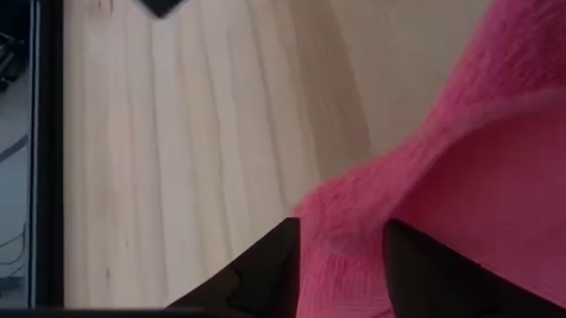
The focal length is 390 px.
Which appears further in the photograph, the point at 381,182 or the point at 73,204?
the point at 73,204

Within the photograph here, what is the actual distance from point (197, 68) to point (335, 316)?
171 mm

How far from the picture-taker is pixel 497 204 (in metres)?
0.108

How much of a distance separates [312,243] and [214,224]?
0.097 m

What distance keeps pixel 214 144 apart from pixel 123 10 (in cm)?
16.2

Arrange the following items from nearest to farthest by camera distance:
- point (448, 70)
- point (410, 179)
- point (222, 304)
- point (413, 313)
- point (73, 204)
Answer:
point (222, 304) → point (413, 313) → point (410, 179) → point (448, 70) → point (73, 204)

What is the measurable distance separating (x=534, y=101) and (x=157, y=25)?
24.4 centimetres

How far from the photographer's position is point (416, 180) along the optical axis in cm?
11.3

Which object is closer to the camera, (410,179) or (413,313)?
(413,313)

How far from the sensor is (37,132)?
0.342 metres

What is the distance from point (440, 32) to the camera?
14.8 centimetres

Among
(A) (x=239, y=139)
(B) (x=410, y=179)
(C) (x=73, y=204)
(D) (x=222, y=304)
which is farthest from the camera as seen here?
(C) (x=73, y=204)

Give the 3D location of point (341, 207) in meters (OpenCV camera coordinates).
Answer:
(0.019, 0.015, 0.121)

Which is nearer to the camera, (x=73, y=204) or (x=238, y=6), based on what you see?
(x=238, y=6)

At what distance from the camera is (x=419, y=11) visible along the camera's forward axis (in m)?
0.154

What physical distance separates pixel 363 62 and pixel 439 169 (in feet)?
0.238

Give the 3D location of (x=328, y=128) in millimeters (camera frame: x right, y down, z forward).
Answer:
(21, -14, 173)

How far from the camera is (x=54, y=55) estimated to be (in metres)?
0.375

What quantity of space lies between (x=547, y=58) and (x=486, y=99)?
19 mm

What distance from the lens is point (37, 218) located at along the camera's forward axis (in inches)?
12.56

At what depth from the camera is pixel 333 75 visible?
176mm

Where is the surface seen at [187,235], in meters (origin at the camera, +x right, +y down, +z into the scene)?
(-0.054, 0.044, 0.221)

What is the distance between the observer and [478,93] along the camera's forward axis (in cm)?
10.8
